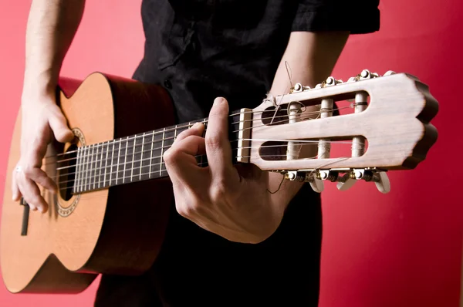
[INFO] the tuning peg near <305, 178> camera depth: 29.2 inches.
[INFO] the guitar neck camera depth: 37.6 inches.
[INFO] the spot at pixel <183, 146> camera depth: 31.5 inches.
